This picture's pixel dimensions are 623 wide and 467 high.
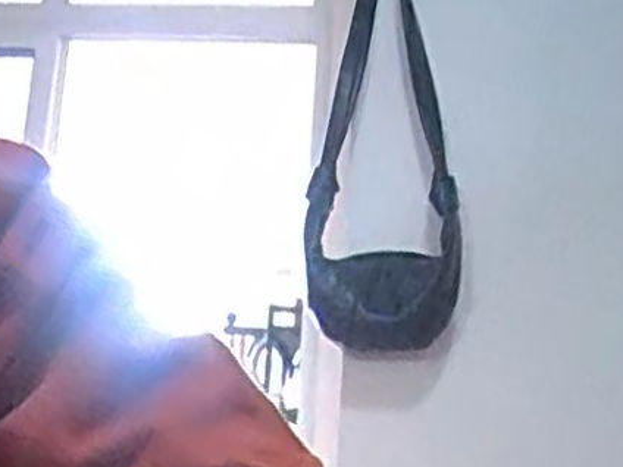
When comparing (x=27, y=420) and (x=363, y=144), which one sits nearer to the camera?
(x=27, y=420)

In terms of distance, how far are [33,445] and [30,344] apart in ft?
0.096

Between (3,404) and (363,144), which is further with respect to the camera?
(363,144)

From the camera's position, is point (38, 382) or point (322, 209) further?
point (322, 209)

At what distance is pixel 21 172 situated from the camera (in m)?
0.306

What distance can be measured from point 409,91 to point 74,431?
3.624 feet

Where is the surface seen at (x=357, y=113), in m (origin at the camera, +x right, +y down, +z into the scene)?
(0.063, -0.164, 1.399)

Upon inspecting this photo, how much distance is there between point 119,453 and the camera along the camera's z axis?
29.1 centimetres

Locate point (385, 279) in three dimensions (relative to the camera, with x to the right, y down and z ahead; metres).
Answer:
(0.094, 0.059, 1.292)

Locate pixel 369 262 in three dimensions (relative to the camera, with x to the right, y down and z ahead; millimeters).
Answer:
(75, 37, 1316)

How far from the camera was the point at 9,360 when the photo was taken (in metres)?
0.289

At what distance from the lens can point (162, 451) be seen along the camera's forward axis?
0.954 ft

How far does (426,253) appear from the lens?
1.352 metres

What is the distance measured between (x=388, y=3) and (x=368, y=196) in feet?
0.868

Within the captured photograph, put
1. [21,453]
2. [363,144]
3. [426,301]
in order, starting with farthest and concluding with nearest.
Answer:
1. [363,144]
2. [426,301]
3. [21,453]

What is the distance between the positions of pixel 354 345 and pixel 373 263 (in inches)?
4.49

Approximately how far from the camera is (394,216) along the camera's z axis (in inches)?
55.12

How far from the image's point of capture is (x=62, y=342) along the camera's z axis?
11.36 inches

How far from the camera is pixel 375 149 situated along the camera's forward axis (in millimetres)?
1405

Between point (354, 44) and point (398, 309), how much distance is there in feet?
1.237

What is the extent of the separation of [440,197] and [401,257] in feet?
0.308

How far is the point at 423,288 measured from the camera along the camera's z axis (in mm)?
1256

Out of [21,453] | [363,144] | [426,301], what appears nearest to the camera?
[21,453]
